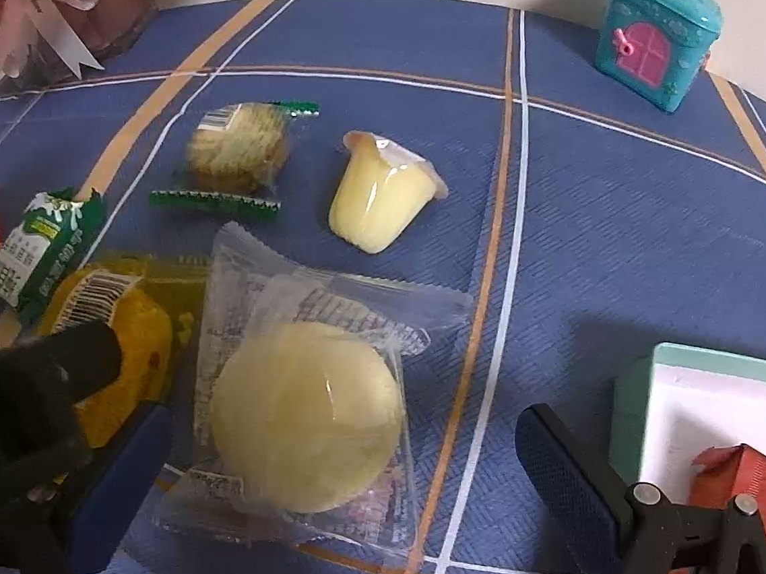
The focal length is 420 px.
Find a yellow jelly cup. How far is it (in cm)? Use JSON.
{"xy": [380, 199], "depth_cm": 14.6}
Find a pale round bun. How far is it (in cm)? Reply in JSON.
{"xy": [306, 414], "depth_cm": 10.0}
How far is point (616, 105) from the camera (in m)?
0.198
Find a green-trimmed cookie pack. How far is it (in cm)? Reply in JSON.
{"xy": [238, 145], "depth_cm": 18.0}
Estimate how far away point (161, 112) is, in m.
0.236
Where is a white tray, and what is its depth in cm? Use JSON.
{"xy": [669, 380], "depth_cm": 11.2}
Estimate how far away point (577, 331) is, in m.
0.137
